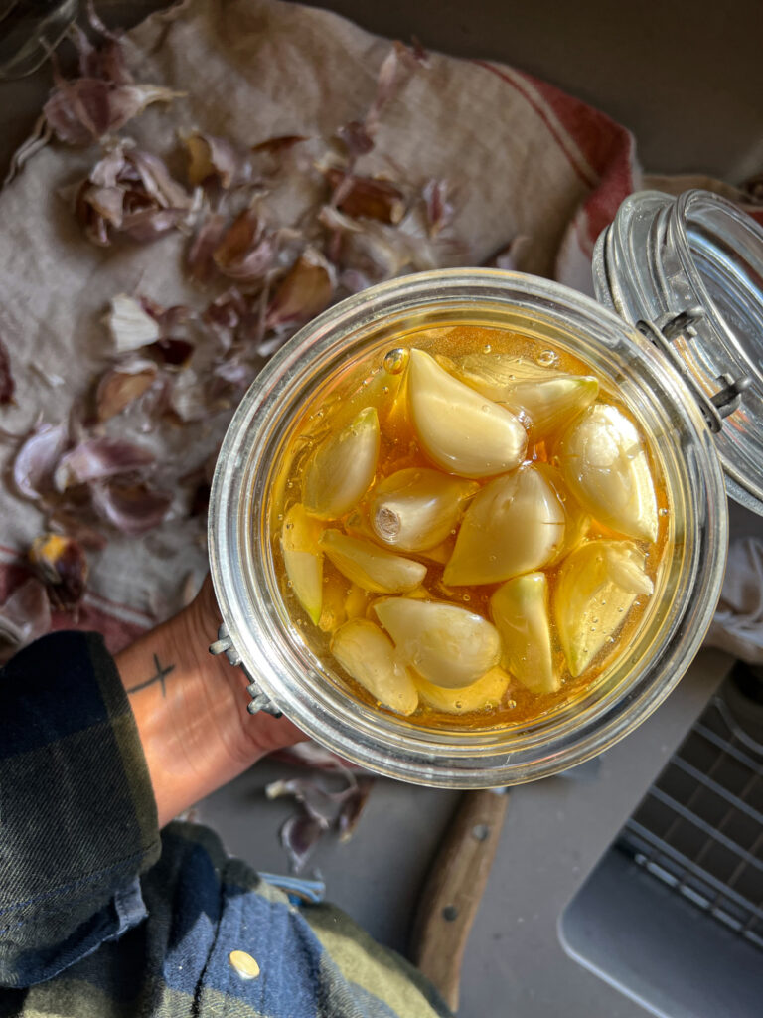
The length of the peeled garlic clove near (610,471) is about 28 millimeters.
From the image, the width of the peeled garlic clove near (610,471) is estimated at 17 millimeters.
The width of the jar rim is 110 millimeters.
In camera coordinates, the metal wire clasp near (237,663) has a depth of 260 millimeters.
